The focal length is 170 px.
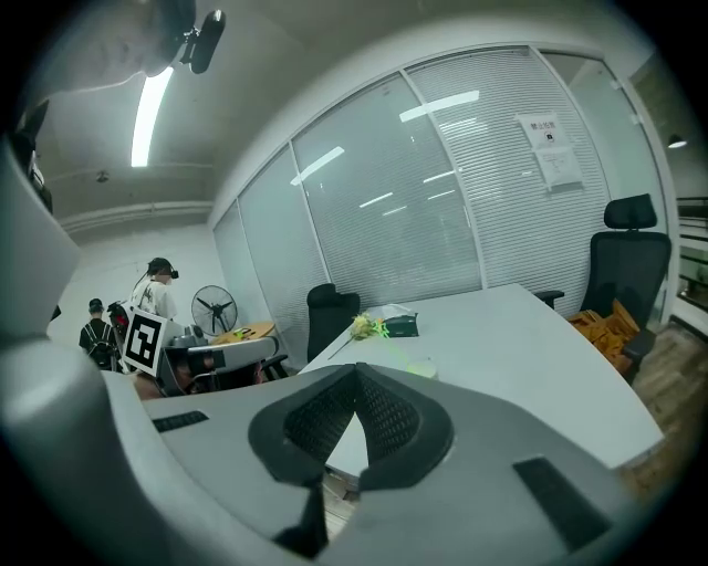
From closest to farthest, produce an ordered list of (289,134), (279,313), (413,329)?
(413,329) → (289,134) → (279,313)

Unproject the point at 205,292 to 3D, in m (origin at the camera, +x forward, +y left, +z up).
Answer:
(1.990, 2.213, -0.132)

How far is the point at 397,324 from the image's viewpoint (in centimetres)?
67.7

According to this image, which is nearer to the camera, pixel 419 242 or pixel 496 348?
pixel 496 348

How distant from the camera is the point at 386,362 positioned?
0.555m

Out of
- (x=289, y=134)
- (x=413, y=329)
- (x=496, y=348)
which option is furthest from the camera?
(x=289, y=134)

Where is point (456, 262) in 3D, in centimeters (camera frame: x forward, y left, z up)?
(91.4, -60.7, 12.6)

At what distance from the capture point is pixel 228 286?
7.770ft

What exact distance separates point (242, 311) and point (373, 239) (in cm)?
232.2

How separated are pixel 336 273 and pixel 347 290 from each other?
0.523 ft

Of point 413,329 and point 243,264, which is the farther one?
point 243,264

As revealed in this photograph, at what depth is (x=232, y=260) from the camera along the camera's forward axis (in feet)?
6.881

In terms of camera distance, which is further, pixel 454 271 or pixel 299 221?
pixel 299 221

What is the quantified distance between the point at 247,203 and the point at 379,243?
168.1cm

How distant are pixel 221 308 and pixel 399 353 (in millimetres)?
2654

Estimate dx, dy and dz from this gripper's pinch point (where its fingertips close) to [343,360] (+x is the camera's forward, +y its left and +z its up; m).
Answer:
(0.534, 0.040, -0.260)

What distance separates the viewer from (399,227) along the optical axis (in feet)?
3.348

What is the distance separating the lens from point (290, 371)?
2.072 meters

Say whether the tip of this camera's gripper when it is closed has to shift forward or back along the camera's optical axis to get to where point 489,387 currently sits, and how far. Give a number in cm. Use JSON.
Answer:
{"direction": "forward", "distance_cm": 19.1}

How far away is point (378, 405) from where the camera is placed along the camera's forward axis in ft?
0.252

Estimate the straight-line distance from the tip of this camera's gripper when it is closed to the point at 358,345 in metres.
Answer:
0.661

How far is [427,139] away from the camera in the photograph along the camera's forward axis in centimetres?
78.9

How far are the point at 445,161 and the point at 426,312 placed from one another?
884 mm

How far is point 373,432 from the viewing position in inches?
3.07

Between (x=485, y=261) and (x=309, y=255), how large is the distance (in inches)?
50.98

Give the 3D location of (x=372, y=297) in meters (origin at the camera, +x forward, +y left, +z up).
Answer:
(1.235, -0.127, -0.108)

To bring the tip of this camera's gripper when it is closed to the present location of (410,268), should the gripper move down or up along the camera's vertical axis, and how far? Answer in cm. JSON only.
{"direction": "up", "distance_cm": 15.3}
